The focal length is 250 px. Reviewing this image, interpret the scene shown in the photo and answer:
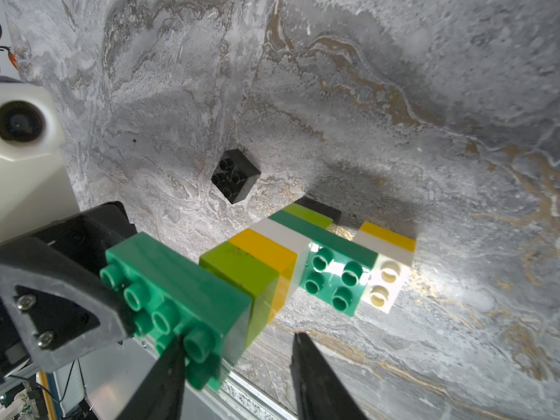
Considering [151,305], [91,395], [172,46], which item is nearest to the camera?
[151,305]

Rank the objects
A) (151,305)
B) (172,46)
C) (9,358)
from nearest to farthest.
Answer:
(151,305) → (9,358) → (172,46)

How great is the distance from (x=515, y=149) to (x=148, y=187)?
0.33 metres

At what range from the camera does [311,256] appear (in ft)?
0.47

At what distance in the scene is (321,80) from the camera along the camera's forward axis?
0.17m

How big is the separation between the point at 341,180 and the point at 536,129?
9.3cm

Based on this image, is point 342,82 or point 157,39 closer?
point 342,82

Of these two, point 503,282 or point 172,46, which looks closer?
point 503,282

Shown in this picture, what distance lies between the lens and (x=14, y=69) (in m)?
0.48

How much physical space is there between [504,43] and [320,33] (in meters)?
0.09

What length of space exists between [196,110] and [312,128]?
0.12 metres

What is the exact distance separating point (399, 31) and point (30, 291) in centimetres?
23.9

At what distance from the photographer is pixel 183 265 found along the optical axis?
100 millimetres

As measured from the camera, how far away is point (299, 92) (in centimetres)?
18.4

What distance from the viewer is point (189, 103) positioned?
234 mm

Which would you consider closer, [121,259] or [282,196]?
[121,259]

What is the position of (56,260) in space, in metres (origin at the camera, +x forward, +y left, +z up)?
(0.105, 0.108, -0.023)

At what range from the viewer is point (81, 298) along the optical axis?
95 mm

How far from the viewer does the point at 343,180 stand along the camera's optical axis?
0.18 meters

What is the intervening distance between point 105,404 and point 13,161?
803mm

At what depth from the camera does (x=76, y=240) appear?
0.453 feet

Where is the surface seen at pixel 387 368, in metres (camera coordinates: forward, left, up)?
(0.205, -0.079, -0.112)

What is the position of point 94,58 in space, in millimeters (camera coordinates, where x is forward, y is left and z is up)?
(289, 243, 186)
